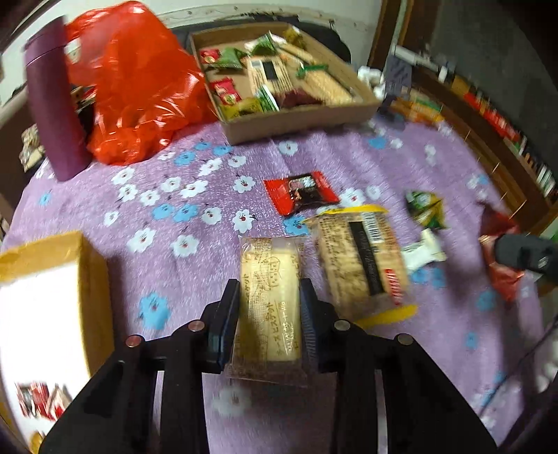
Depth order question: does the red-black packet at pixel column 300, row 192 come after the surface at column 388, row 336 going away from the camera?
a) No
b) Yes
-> b
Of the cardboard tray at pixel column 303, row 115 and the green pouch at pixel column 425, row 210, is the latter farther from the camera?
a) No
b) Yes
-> a
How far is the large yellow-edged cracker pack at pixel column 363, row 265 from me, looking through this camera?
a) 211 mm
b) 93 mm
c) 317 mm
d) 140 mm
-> d
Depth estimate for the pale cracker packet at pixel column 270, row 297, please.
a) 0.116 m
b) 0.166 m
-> a
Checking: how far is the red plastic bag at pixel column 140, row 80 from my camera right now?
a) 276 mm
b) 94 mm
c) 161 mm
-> c
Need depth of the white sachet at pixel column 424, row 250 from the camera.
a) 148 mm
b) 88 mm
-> a
